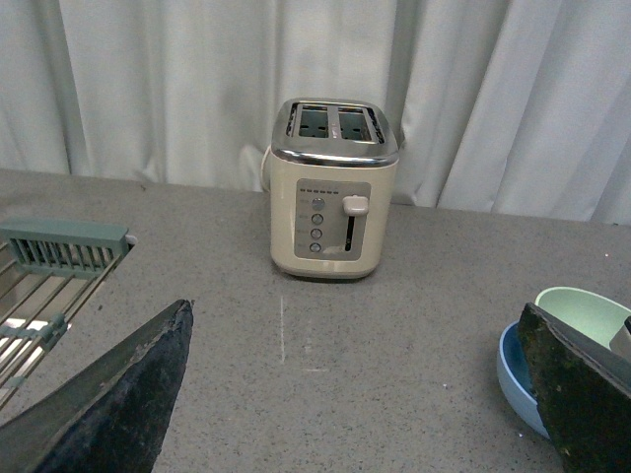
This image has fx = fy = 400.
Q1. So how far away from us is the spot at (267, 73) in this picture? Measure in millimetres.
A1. 640

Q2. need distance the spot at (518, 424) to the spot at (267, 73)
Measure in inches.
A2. 23.2

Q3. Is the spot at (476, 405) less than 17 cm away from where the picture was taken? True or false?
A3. false

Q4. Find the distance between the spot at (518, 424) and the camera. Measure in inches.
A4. 14.5

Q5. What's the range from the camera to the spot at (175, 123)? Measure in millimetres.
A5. 694

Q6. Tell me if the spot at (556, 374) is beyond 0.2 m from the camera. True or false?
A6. false

